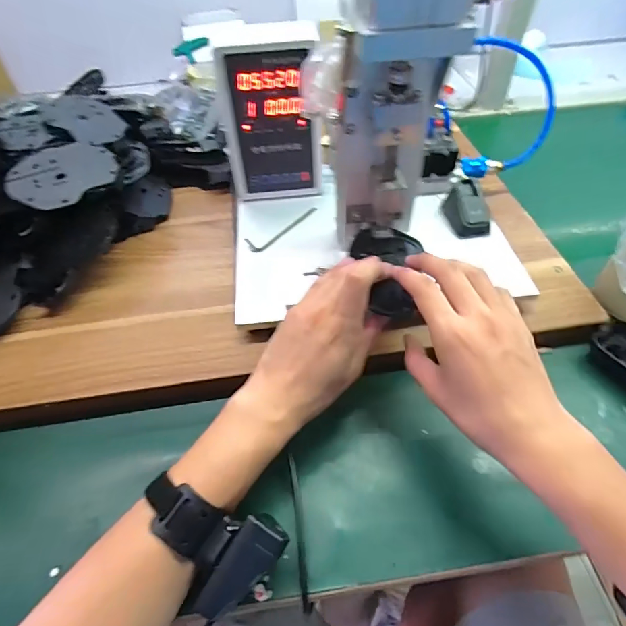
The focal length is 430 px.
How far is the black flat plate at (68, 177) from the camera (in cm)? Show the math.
Endpoints: (4, 191), (116, 161)
True span ≈ 13.0 cm
Span in pixels = sqrt((116 - 4)^2 + (191 - 161)^2) = 116 px
Depth = focal length * true span / span in pixels = 430 * 13.0 / 116 = 48.2 cm
